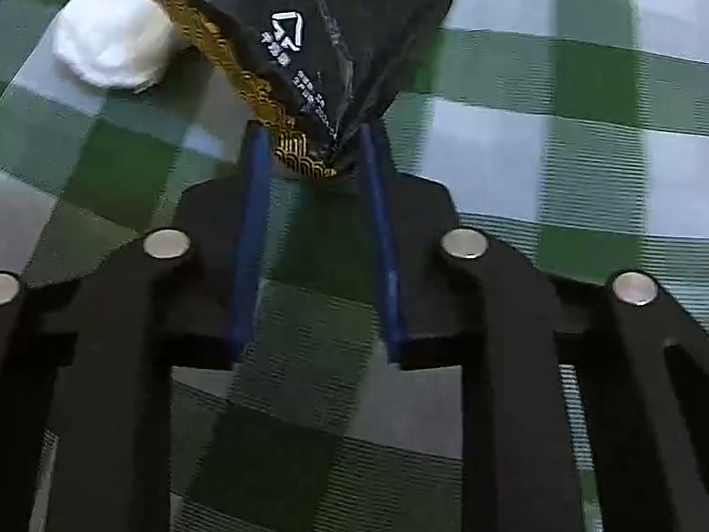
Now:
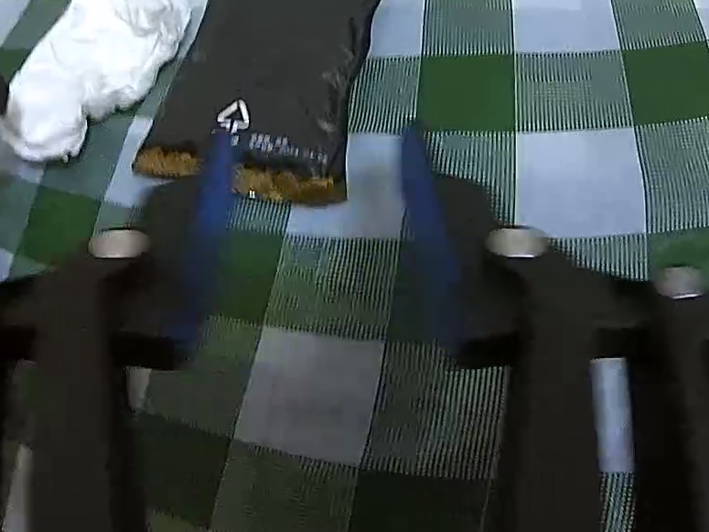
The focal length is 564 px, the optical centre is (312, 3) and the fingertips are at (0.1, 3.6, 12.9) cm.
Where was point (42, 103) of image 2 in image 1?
[117, 20]
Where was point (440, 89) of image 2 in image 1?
[570, 73]
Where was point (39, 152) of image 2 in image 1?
[106, 77]
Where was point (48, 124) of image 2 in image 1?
[121, 46]
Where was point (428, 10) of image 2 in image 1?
out of view
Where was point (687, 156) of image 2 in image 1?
out of view
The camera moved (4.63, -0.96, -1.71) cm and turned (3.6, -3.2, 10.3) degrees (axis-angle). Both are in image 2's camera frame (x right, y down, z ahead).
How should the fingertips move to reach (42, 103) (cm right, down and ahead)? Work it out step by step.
Same point in image 1: (117, 20)
Lens distortion: too large to triangulate
Estimated depth ≈ 16.4 cm
Right of the camera ≈ -8.7 cm
Down from the camera ≈ 3.2 cm
From the fingertips = (right, down, depth) − fingertips = (-8.7, 3.2, 16.4) − (0.1, 3.6, 12.9) = (-8.8, -0.4, 3.5) cm
Between the fingers? no
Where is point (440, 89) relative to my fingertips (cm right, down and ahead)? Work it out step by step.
Same point in image 1: (570, 73)
Lens distortion: too large to triangulate
Estimated depth ≈ 15.7 cm
Right of the camera = (x − centre x) × depth / focal length = (440 − 312) × 15.7 / 564 = 3.6 cm
Down from the camera = (y − centre y) × depth / focal length = (89 − 3) × 15.7 / 564 = 2.4 cm
From the fingertips = (right, down, depth) − fingertips = (3.6, 2.4, 15.7) − (0.1, 3.6, 12.9) = (3.5, -1.2, 2.8) cm
Between the fingers? no
